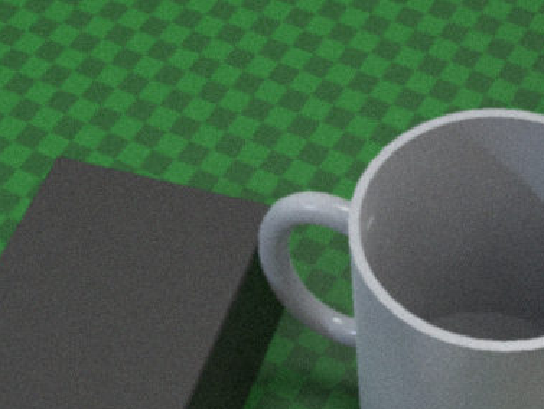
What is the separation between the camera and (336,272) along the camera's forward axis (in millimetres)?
502

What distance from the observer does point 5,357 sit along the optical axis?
0.422 meters

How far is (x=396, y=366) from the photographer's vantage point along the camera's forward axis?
1.239 feet

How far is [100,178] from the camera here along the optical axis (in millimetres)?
464

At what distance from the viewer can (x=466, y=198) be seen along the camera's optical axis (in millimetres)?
428

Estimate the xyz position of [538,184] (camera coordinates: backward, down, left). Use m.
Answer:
(-0.416, -0.007, -0.085)

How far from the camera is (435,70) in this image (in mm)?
562

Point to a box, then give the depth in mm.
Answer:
(98,370), 416 mm

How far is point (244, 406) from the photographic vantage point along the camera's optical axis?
470 mm

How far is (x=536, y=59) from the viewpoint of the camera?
56.1cm

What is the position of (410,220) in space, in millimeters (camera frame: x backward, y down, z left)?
(-425, 5, -45)

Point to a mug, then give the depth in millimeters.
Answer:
[489, 269], 459 millimeters
